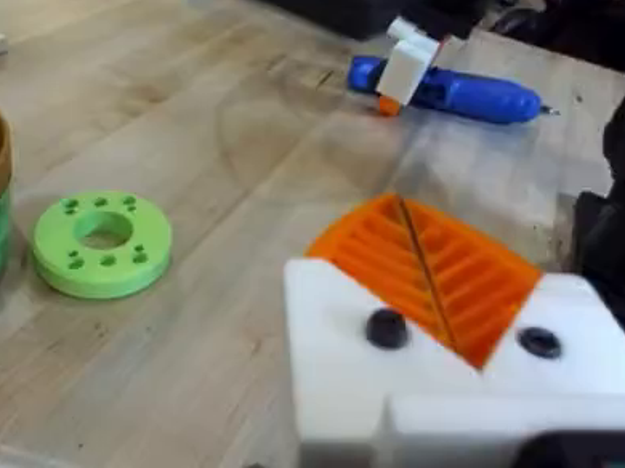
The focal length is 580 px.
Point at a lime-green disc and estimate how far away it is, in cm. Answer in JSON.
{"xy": [101, 234], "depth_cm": 39.9}
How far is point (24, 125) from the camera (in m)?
0.497
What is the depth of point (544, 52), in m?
0.860
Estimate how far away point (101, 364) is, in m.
0.322
